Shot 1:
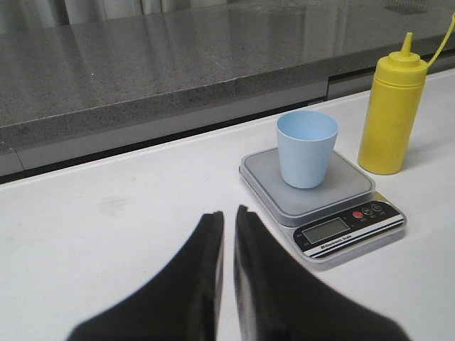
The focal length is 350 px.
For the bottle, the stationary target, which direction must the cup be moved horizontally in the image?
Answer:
right
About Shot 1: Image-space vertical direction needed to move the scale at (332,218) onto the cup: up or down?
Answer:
up
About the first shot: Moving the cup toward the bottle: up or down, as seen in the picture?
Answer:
up
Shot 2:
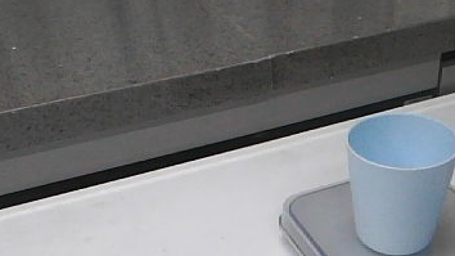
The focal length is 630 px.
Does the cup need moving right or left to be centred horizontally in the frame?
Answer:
left
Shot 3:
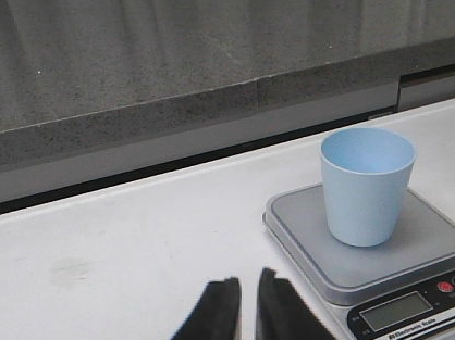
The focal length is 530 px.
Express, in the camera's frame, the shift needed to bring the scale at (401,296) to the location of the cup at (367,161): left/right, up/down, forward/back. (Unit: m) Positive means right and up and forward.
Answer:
[-0.020, 0.110, 0.032]
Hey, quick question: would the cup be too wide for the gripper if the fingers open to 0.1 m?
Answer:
No
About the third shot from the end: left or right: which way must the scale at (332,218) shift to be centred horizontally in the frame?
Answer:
left
